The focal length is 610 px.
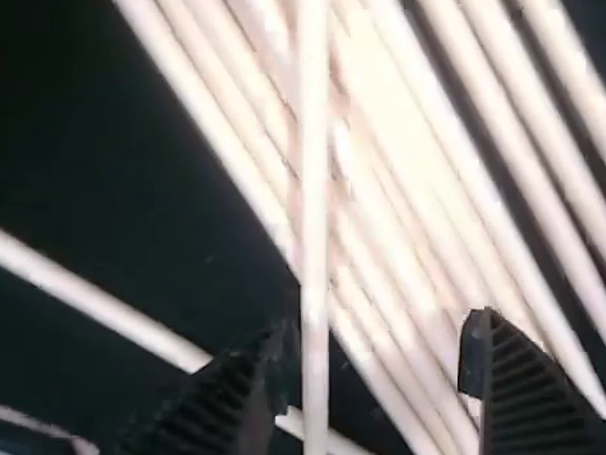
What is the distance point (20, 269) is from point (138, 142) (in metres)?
0.042

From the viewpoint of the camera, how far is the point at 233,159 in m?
0.124

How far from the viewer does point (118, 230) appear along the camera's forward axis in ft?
0.439

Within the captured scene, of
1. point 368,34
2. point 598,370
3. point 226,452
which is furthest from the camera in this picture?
point 598,370

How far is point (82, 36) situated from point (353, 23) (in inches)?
1.98

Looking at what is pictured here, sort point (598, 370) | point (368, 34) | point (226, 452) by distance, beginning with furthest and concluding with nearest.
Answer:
1. point (598, 370)
2. point (368, 34)
3. point (226, 452)

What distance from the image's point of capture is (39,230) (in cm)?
13.5

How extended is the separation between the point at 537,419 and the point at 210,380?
0.055m

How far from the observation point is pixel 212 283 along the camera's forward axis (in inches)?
5.47

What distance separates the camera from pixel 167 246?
0.135 meters

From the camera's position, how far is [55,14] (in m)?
0.115

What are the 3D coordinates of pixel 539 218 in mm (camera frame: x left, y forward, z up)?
(-51, 128, 2)

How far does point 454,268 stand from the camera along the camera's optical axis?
0.435 feet

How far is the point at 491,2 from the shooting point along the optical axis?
0.110 meters

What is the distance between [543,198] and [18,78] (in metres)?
0.107

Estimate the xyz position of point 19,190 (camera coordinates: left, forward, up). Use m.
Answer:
(0.059, 0.131, 0.008)

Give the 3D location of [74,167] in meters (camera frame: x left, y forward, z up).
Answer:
(0.047, 0.128, 0.012)

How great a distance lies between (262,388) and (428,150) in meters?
0.057

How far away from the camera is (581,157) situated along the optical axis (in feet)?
0.399

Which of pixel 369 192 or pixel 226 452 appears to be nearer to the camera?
pixel 226 452

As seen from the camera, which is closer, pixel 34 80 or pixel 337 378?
pixel 34 80

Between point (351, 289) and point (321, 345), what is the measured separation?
0.050 feet
